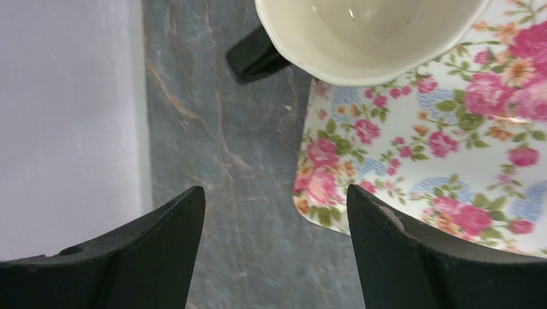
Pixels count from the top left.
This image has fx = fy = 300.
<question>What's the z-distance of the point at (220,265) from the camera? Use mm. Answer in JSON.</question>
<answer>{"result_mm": 343}</answer>
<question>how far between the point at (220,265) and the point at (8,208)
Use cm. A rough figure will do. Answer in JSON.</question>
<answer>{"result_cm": 20}</answer>
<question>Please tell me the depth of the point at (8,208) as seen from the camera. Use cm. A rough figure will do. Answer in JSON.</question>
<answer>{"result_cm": 23}</answer>
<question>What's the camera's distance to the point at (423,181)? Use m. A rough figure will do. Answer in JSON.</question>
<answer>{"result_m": 0.22}</answer>
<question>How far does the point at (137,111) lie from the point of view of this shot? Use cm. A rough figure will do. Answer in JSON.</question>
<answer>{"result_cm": 31}</answer>
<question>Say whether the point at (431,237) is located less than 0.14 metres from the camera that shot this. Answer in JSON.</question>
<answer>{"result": true}</answer>
